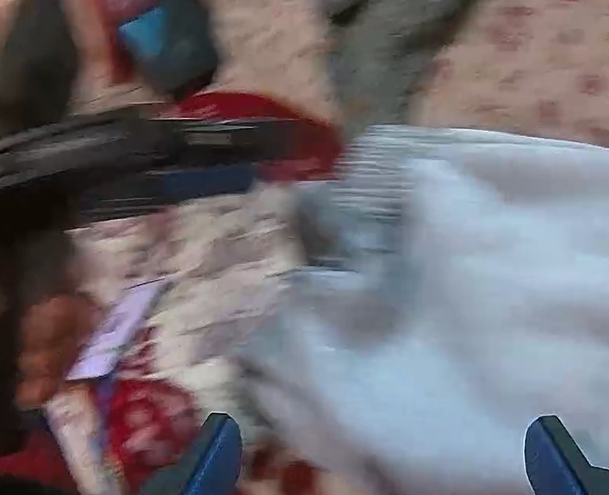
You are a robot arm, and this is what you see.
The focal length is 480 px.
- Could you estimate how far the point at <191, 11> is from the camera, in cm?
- About 103.7 cm.
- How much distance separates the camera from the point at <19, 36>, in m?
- About 0.158 m.
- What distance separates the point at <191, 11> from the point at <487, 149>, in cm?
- About 103.1 cm.
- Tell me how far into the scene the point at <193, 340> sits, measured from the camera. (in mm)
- About 432 mm.
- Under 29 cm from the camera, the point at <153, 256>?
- No.
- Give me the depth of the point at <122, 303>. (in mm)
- About 565 mm.
